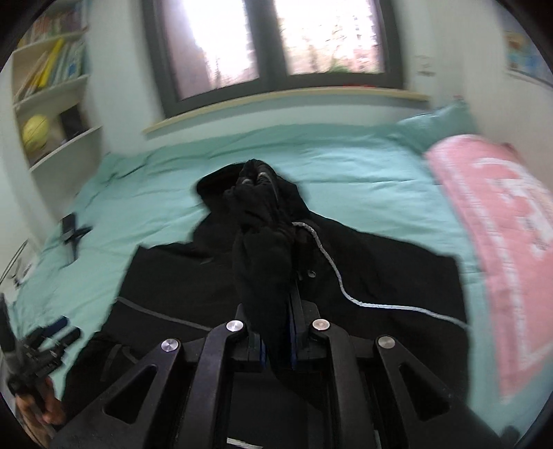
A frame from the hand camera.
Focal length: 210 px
Could you figure out which of the mint pillow and the surface at <127, 361> is farther away? Use a full sentence. -> Seen from the camera, of the mint pillow and the surface at <127, 361> the further one is the mint pillow.
